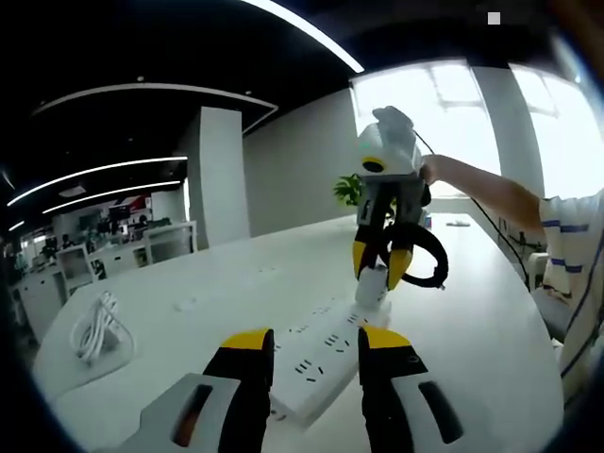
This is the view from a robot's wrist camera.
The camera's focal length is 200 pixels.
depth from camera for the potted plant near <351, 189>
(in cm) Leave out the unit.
96.9
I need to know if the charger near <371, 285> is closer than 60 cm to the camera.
yes
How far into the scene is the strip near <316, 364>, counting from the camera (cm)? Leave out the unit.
14.9
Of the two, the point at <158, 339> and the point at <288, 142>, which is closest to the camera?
point at <158, 339>
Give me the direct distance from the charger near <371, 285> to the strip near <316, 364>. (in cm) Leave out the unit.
12.6
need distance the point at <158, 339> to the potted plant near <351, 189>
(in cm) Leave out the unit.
96.5
